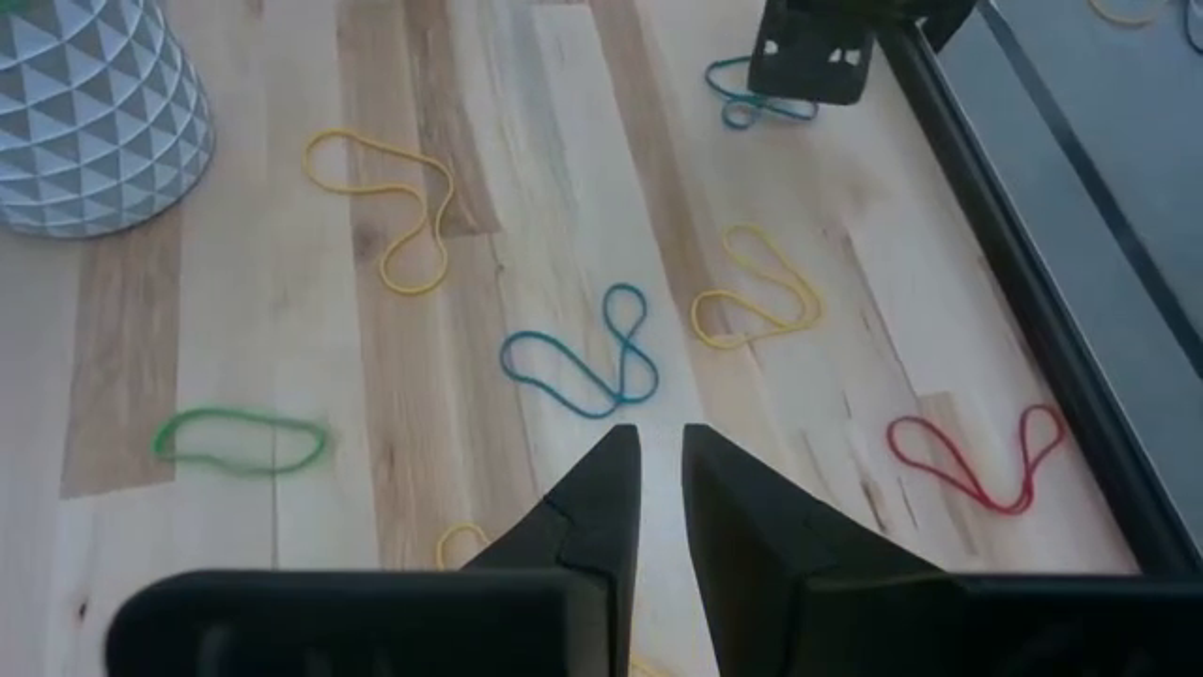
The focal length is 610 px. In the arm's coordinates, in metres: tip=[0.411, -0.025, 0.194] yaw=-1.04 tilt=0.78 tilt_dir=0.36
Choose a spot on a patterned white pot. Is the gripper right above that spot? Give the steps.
Patterned white pot: at (106, 130)
Going straight down, the gripper lands at: (557, 546)
Offset right in the image ≈ -0.216 m
Offset up in the image ≈ 0.171 m
Image right, in the arm's axes = (cos(yaw), sin(yaw)) = (cos(-1.04), sin(-1.04)) = (0.506, -0.862)
Image up, in the arm's axes = (-sin(yaw), cos(yaw)) = (0.862, 0.506)
Move = offset right × image right + offset up × image up = -0.216 × (0.506, -0.862) + 0.171 × (0.862, 0.506) = (0.038, 0.273) m
Goal = tip + move = (0.411, -0.025) + (0.038, 0.273) = (0.449, 0.248) m
Distance to move = √(0.038² + 0.273²) = 0.276 m
Lined up (within 0.02 m)? 0.276 ≥ 0.02, so no
